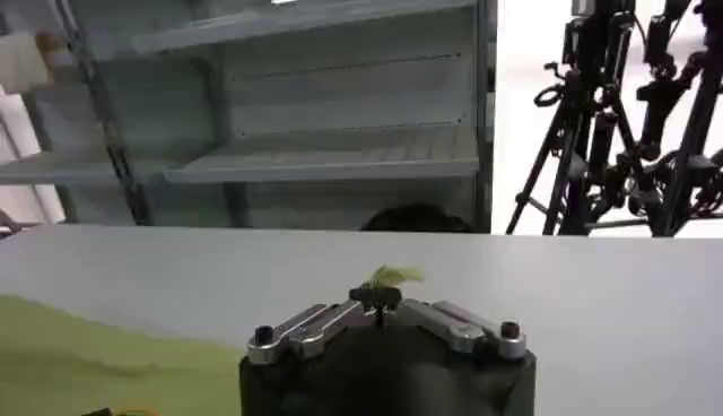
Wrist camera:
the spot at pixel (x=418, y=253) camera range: 16.4 inches
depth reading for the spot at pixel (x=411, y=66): 45.7 inches
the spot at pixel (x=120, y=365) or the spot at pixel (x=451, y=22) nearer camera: the spot at pixel (x=120, y=365)
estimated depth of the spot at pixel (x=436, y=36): 43.8 inches
